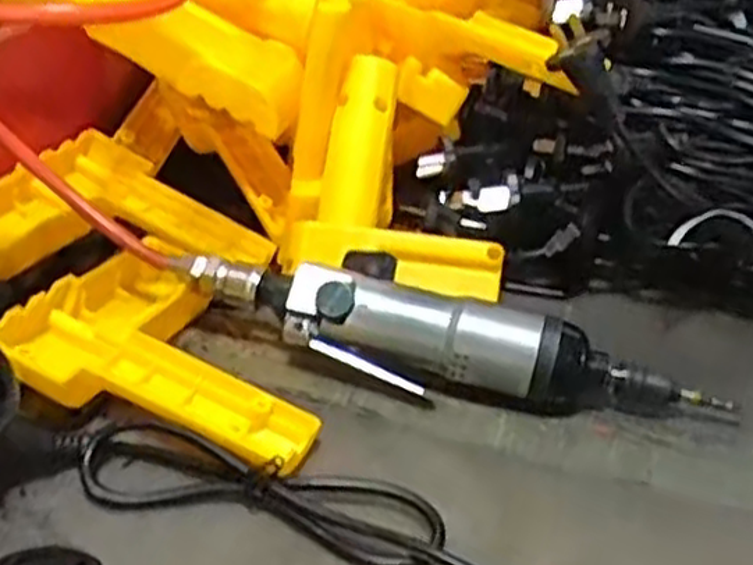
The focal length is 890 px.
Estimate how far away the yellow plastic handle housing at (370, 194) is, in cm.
46.8
